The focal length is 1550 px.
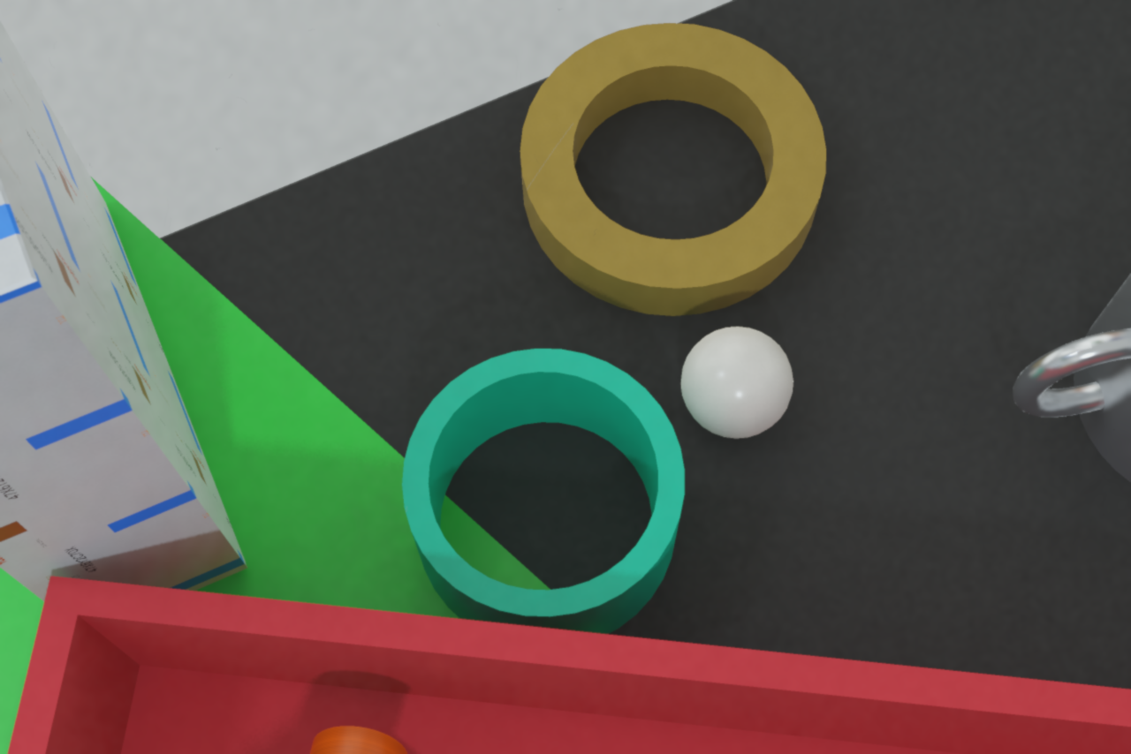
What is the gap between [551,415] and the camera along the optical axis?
0.563 m

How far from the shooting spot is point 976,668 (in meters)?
0.535

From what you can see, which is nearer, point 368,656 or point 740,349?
point 368,656

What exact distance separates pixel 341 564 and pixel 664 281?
0.155 metres

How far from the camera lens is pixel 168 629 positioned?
1.549 ft

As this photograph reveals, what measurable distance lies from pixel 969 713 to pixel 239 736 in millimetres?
240

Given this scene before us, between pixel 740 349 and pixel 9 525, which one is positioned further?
pixel 740 349

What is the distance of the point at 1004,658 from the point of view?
536 mm

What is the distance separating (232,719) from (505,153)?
9.46 inches

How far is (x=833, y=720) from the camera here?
491mm

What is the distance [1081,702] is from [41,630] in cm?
30.9

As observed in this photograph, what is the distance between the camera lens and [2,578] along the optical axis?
21.62 inches

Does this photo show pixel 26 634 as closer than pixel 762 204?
Yes

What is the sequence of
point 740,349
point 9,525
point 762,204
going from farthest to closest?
point 762,204 > point 740,349 > point 9,525

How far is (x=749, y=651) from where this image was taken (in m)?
0.462

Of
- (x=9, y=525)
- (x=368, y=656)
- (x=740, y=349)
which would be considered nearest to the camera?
(x=9, y=525)

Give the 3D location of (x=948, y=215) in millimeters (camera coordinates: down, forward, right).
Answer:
(-63, 602, 149)

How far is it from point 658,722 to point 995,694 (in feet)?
0.392

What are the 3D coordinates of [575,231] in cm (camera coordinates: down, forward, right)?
(-5.4, 57.4, 0.4)

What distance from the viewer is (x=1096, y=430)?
559mm

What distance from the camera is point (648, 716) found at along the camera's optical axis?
20.45 inches

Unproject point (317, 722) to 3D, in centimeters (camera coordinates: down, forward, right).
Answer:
(11.7, 52.6, -8.4)

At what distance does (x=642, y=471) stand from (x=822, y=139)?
0.146 metres
